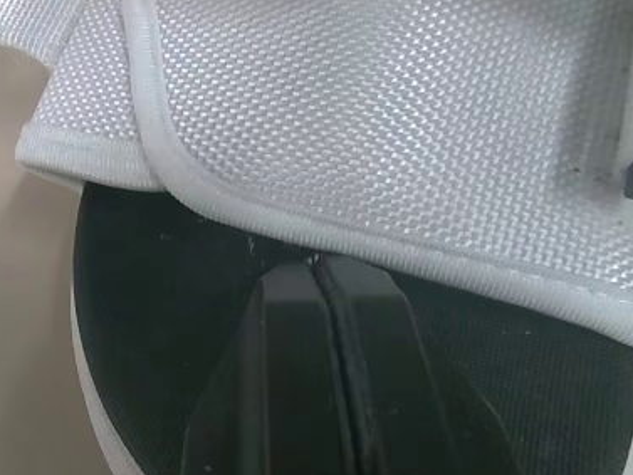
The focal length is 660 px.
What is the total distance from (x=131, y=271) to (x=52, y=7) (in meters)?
0.06

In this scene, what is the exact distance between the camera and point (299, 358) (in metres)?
0.07

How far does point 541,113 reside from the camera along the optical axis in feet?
0.34

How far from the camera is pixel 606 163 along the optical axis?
0.10 meters

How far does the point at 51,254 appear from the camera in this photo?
0.14m

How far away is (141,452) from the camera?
9.2cm

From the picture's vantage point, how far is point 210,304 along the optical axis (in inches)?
3.92

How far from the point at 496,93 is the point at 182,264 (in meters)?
0.06

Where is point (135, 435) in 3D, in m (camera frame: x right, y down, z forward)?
(-0.026, 0.029, 0.093)

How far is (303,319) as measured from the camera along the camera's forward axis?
69 millimetres

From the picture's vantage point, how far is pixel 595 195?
0.10 meters

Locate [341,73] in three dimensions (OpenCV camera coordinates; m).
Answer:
(0.004, -0.026, 0.104)

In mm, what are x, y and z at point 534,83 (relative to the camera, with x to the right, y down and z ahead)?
(33, -24, 104)

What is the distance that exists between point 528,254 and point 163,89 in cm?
6.1

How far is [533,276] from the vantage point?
0.313 feet

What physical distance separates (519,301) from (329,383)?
4.4 centimetres

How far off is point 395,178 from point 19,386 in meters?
0.08
